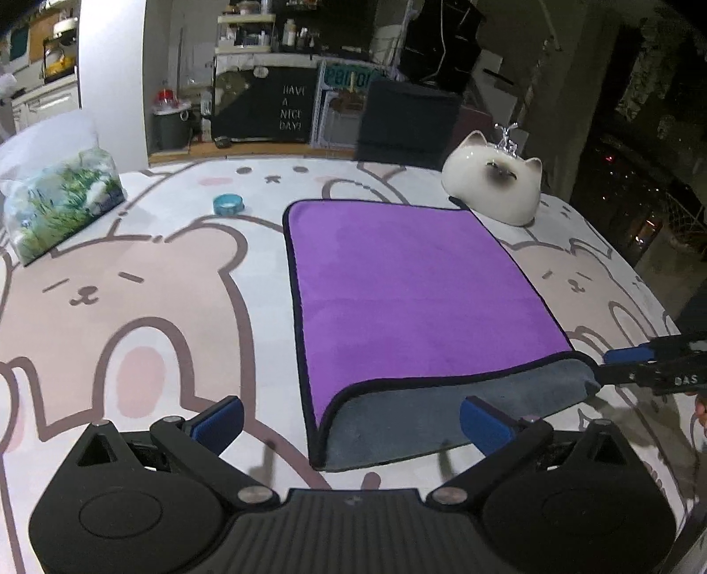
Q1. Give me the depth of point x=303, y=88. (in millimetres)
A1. 1575 millimetres

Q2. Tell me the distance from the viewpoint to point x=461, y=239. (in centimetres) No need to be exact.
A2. 41 centimetres

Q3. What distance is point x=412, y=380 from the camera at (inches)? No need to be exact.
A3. 9 inches

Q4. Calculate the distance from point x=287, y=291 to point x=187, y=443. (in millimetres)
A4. 229 millimetres

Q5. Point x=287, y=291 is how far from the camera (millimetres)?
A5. 299 millimetres

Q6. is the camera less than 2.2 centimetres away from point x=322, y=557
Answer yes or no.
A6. no

